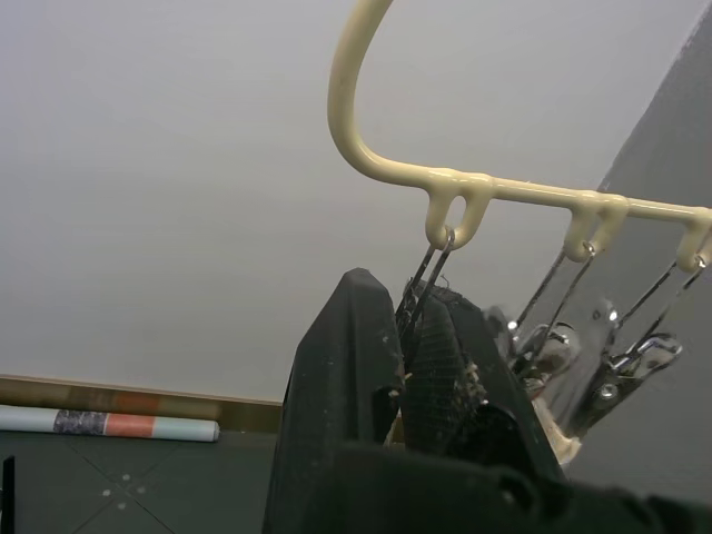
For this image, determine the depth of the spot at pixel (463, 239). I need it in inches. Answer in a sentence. Looking through the camera, the spot at pixel (463, 239) is about 4.3 inches away.
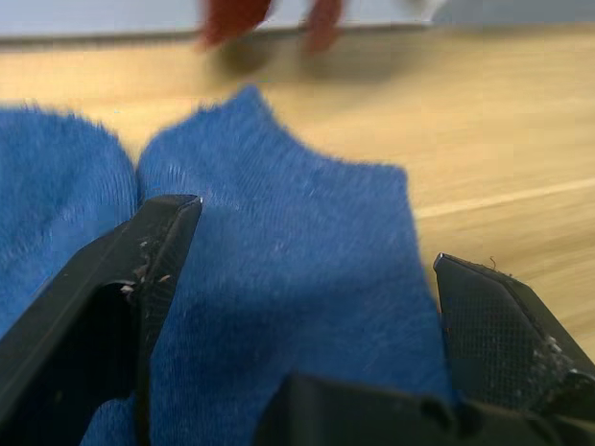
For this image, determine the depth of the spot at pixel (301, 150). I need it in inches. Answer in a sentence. Looking through the camera, the spot at pixel (301, 150) is about 5.2 inches away.
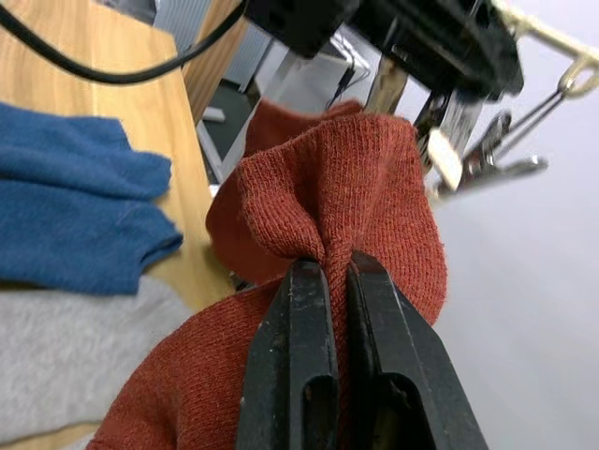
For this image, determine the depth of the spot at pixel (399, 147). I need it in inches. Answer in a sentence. Looking through the camera, the spot at pixel (399, 147) is about 4.3 inches away.
